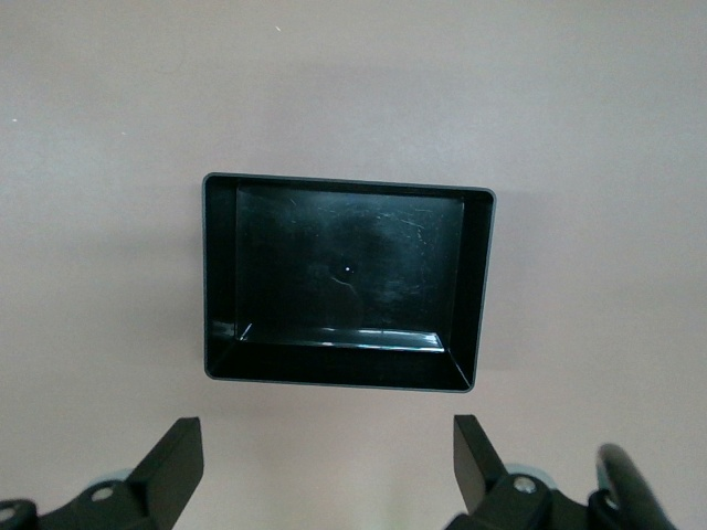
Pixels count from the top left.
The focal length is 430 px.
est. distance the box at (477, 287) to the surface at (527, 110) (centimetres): 24
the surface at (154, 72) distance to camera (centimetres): 54
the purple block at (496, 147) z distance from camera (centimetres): not in the image
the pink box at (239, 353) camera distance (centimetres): no pink box in view
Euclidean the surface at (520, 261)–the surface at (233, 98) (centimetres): 44
